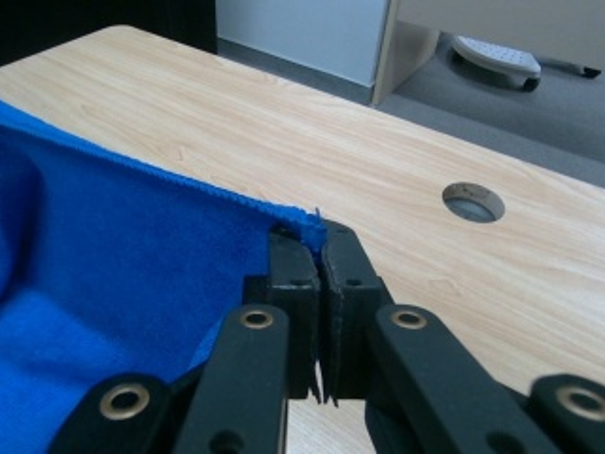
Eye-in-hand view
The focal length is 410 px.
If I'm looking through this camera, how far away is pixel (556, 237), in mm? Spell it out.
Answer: three hundred twenty-eight millimetres
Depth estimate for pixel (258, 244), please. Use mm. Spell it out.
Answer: one hundred twenty-five millimetres
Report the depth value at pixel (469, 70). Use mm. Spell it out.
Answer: one thousand eight hundred twenty-five millimetres
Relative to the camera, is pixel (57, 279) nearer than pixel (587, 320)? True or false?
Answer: true
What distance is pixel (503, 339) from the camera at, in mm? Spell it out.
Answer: two hundred sixty-two millimetres
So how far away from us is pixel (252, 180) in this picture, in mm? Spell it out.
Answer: three hundred fifty-four millimetres
